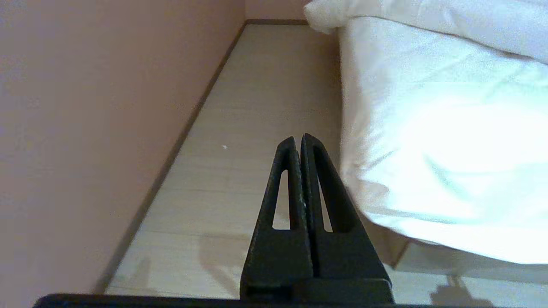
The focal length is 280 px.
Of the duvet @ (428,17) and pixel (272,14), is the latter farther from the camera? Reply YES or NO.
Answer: YES
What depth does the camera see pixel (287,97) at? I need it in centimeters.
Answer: That's 153cm.
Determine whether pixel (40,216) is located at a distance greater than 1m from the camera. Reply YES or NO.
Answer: NO
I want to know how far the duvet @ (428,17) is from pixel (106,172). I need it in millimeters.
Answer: They're about 994mm apart.
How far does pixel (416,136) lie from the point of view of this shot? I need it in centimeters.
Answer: 49cm or so.
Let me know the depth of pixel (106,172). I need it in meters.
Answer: The depth is 0.82m.
